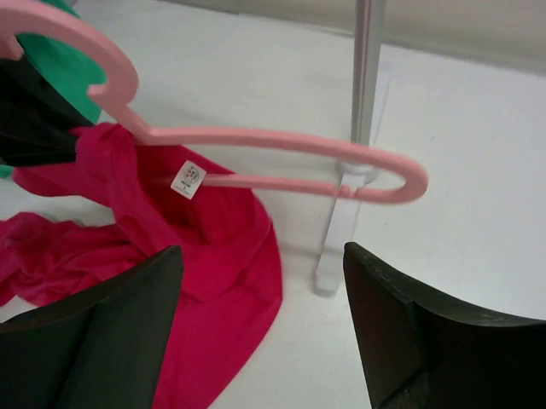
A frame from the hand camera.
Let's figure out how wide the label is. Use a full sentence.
The real-world width of the label is close to 0.023 meters.
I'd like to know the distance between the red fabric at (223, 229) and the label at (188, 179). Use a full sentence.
The actual distance between the red fabric at (223, 229) and the label at (188, 179) is close to 0.107 meters.
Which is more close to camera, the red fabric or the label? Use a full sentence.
Of the two, the red fabric and the label, the one nearest the camera is the label.
